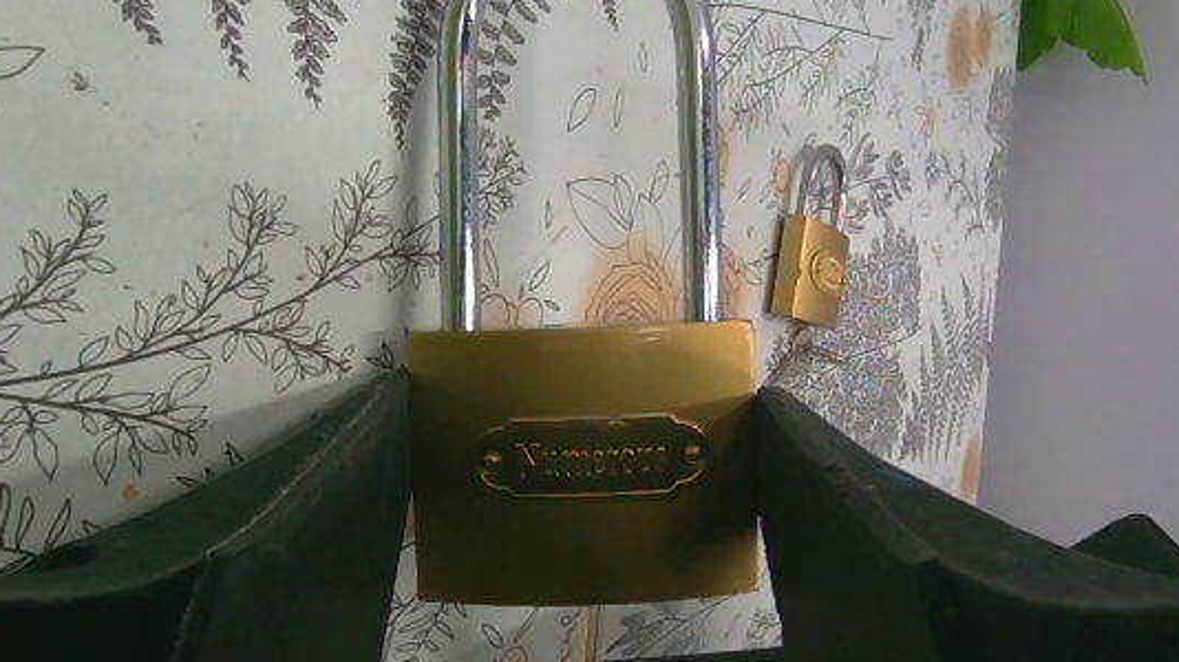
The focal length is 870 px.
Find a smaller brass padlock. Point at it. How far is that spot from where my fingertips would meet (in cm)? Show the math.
Where the fingertips would meet: at (582, 406), depth ~ 14.9 cm
Smaller brass padlock: at (811, 272), depth ~ 26.2 cm
Forward = object depth - fingertip depth = 26.2 - 14.9 = 11.3 cm
Right of the fingertips ~ 6.8 cm
Down from the fingertips ~ -2.7 cm
Straight-line distance = sqrt(forward**2 + right**2 + down**2) = sqrt(11.3**2 + 6.8**2 + (-2.7)**2) = 13.5 cm
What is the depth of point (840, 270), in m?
0.275
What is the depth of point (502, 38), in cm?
16.4
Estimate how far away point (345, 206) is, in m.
0.140
